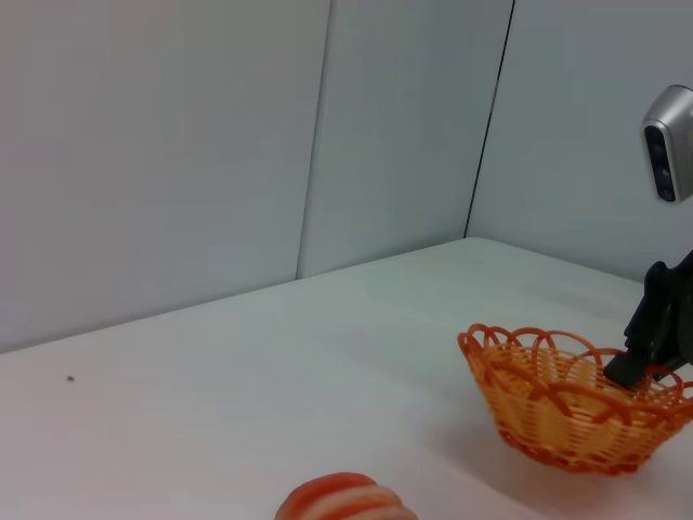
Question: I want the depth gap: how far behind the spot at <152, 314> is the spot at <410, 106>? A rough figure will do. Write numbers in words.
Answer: Eight inches.

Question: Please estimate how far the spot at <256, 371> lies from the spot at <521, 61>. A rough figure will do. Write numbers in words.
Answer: Twenty-five inches.

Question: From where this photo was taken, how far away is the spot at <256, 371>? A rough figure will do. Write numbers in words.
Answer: Eighteen inches.

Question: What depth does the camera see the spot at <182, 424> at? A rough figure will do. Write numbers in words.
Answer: Fifteen inches.

